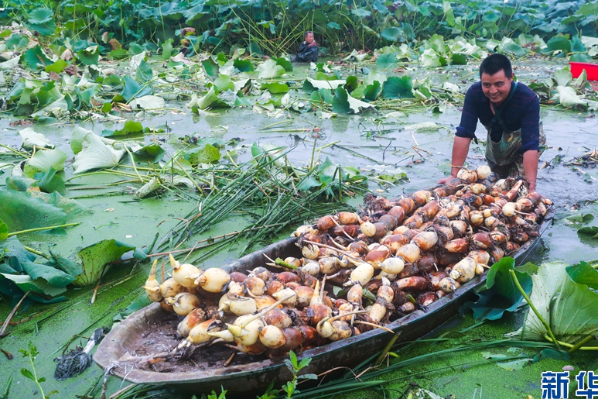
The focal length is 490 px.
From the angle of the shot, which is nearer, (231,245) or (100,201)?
(231,245)

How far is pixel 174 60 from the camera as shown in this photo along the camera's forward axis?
27.8 feet

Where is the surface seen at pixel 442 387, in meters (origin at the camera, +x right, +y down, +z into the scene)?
(0.51, 0.67, 1.72)

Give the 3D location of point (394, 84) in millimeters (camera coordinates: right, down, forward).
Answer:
(1118, -1344, 5700)

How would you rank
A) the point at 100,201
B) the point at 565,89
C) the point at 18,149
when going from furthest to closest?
the point at 565,89 → the point at 18,149 → the point at 100,201

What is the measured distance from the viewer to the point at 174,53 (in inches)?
390

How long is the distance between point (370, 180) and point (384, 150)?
2.67 feet

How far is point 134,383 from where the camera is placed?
1.56 meters

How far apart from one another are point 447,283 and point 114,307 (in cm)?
148

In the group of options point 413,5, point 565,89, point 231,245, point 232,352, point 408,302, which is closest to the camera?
point 232,352

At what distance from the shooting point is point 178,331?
5.57ft

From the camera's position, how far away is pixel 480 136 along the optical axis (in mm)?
4915

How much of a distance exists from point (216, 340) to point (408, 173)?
2.67m

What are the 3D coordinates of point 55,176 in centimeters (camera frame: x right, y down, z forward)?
(-158, -15, 316)

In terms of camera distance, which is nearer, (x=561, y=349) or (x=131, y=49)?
(x=561, y=349)

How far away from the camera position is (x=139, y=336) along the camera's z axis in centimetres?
171

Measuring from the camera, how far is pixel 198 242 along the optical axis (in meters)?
2.60

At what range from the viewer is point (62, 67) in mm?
6568

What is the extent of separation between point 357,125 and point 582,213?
2.62 m

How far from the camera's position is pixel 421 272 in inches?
82.4

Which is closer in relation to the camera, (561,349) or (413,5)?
(561,349)

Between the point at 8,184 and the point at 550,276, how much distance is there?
2.91 m

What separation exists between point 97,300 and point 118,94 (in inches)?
169
